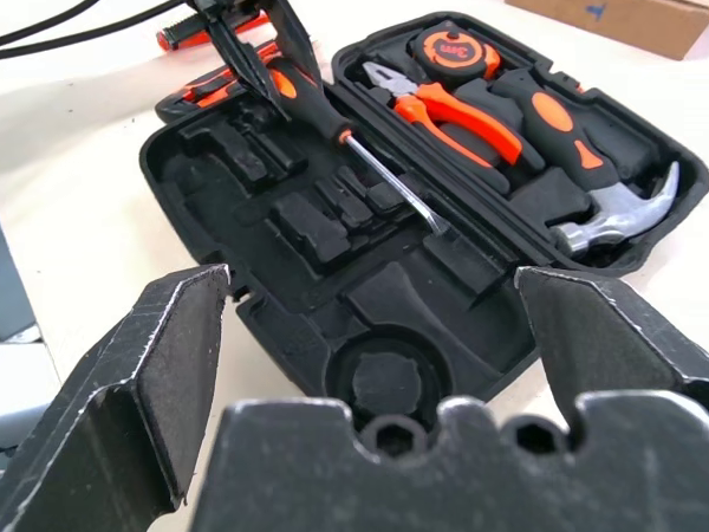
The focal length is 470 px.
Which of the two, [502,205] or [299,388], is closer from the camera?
[299,388]

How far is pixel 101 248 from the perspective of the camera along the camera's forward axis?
27.7cm

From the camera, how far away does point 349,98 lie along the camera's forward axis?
0.316 meters

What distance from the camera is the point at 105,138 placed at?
0.330 meters

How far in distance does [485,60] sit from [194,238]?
0.819 ft

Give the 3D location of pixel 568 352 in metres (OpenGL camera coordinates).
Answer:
(0.039, -0.016, -0.085)

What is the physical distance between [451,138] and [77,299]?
0.248 metres

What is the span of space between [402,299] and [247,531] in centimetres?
20.2

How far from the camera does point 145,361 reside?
0.060 m

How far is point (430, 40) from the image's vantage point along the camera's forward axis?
0.361 metres

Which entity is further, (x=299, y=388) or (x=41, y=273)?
(x=41, y=273)

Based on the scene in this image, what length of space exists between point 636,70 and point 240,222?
369 mm

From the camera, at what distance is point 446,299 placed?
0.814 feet

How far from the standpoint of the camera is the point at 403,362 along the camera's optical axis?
0.227 meters

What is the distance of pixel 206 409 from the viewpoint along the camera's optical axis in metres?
0.082

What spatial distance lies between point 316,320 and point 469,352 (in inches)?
3.03

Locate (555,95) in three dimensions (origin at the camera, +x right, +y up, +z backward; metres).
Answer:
(0.142, 0.121, -0.333)

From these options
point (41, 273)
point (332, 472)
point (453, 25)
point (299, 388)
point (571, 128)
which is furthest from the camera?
point (453, 25)

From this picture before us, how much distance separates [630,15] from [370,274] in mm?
363

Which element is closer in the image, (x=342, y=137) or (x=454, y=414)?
(x=454, y=414)

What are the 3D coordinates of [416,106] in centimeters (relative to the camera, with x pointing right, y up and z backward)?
(4.1, 10.6, -31.4)

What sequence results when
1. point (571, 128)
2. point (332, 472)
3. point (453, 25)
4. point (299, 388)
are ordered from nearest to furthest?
point (332, 472) < point (299, 388) < point (571, 128) < point (453, 25)

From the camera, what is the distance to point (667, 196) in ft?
0.927
